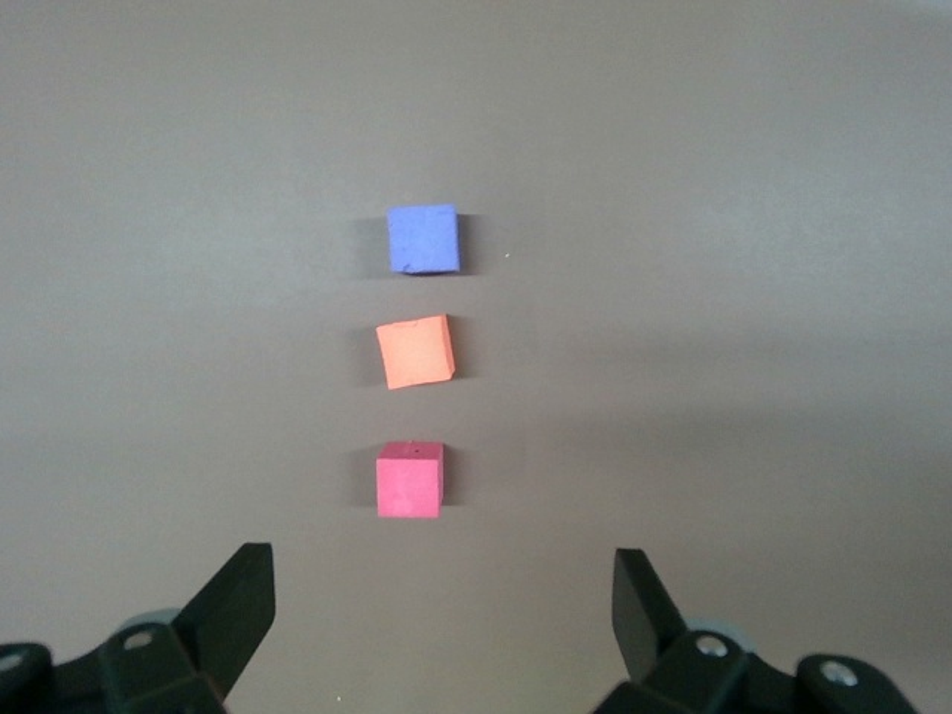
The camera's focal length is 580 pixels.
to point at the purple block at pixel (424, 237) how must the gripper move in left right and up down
Left 42 mm and up 145 mm.
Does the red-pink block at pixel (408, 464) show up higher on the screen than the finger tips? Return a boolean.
True.
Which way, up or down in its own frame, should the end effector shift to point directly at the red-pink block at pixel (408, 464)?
Down.
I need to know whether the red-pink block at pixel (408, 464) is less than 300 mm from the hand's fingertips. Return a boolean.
False
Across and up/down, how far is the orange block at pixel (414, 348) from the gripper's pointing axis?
Left 53 mm and up 43 mm.
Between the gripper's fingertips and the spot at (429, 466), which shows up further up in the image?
The spot at (429, 466).
